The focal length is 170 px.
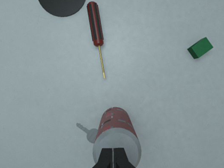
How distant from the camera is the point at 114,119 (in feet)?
0.706

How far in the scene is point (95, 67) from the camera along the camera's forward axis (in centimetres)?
30.8

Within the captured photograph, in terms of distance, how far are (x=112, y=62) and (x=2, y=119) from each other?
22.8 cm

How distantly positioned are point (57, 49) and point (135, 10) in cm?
16.3

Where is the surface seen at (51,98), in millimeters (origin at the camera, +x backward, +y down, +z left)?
(-311, 26, 111)

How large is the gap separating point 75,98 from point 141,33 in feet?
0.569

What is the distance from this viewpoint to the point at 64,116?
31.2cm

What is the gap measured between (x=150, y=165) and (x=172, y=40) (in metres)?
0.238

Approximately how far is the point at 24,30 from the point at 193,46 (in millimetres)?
308

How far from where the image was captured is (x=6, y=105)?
1.024 ft

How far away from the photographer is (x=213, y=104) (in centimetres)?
30.9

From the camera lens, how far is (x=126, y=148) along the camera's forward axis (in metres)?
0.178

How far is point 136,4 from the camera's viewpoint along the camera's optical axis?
0.302 metres

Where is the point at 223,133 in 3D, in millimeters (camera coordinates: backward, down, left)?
(-312, 93, -210)

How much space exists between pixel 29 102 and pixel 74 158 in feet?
0.440

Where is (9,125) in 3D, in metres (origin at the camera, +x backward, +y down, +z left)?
(-0.314, 0.076, 0.190)

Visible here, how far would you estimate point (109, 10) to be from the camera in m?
0.303

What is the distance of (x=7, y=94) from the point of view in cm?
31.1
